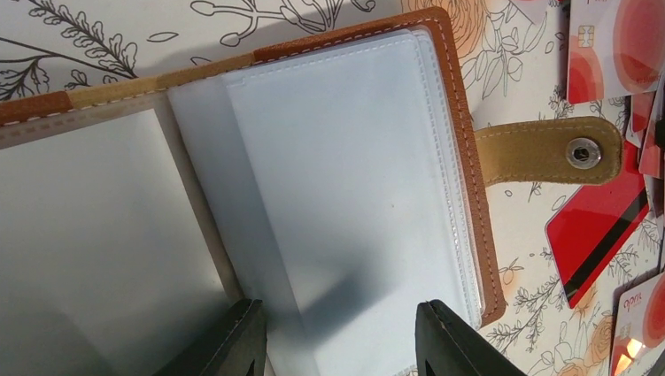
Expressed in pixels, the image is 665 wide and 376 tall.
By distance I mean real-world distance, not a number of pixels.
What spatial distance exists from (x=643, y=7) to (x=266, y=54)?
0.198m

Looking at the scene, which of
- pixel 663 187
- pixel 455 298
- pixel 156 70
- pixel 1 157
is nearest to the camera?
pixel 1 157

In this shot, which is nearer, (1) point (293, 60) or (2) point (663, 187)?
(1) point (293, 60)

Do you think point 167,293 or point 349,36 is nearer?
point 167,293

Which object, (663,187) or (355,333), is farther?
(663,187)

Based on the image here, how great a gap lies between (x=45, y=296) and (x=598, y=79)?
0.213 metres

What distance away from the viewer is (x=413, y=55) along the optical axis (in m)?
0.092

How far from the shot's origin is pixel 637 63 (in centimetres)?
18.6

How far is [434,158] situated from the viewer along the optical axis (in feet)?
0.329

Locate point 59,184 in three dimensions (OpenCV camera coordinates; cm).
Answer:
(-5.0, -0.1, 7.0)

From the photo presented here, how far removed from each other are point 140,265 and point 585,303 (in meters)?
0.210

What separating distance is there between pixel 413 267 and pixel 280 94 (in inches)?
2.21

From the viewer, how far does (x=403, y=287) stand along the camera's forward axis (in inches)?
3.95

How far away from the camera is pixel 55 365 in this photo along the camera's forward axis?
0.240 ft

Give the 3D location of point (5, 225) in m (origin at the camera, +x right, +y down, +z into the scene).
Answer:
(-0.057, 0.006, 0.067)

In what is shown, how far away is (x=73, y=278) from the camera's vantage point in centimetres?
7.3

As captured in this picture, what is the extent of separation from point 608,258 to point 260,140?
0.207m

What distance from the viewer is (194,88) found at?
0.080m

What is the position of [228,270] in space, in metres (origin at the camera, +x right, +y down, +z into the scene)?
(-0.024, 0.019, 0.091)

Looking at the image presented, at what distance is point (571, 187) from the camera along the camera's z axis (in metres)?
0.176

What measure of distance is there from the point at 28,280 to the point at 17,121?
0.029 meters

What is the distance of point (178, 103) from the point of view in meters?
0.081

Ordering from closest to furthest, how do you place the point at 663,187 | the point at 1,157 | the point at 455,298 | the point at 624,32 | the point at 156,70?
1. the point at 1,157
2. the point at 156,70
3. the point at 455,298
4. the point at 624,32
5. the point at 663,187
